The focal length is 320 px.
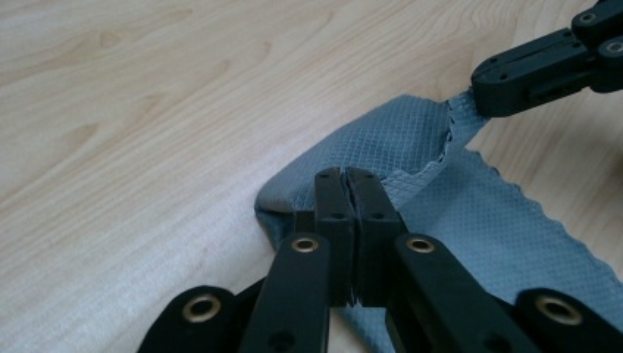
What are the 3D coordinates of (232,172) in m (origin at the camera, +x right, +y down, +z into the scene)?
(-0.039, -0.002, 0.160)

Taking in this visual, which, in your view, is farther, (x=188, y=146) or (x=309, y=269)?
(x=188, y=146)

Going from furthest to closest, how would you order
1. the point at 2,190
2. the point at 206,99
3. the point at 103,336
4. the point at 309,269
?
the point at 206,99
the point at 2,190
the point at 103,336
the point at 309,269

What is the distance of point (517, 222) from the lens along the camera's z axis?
0.165 meters

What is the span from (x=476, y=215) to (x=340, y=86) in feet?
0.362

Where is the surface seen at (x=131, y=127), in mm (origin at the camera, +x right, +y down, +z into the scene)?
(-94, -26, 165)

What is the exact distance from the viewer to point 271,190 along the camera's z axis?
0.441 feet

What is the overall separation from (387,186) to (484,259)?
0.244 ft

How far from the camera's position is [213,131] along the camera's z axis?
171mm

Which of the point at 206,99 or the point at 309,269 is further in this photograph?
the point at 206,99

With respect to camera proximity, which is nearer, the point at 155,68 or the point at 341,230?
the point at 341,230

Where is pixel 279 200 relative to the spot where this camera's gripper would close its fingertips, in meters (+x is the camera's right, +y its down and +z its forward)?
(-0.021, 0.001, 0.001)

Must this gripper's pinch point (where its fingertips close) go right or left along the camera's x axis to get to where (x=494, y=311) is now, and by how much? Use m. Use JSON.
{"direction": "right", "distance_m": 0.021}

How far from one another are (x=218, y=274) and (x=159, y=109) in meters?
0.098

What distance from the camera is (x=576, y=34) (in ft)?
0.416

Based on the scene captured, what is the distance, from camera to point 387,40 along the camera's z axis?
23.7 centimetres

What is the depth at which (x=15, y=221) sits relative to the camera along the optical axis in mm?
132

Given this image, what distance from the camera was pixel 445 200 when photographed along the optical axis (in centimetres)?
16.4

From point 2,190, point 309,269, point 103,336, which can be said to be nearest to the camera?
point 309,269

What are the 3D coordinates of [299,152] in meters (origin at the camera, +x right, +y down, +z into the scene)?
(-0.007, -0.013, 0.172)

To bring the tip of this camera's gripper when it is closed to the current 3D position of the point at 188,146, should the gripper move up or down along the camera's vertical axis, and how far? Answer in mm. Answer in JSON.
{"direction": "up", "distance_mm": 23}

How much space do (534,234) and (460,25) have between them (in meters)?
0.185

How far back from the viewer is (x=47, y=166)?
0.147m

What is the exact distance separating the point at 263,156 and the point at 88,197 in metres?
0.082

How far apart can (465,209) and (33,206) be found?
7.92 inches

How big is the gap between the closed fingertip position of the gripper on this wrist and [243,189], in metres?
0.060

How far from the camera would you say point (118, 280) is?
0.126 m
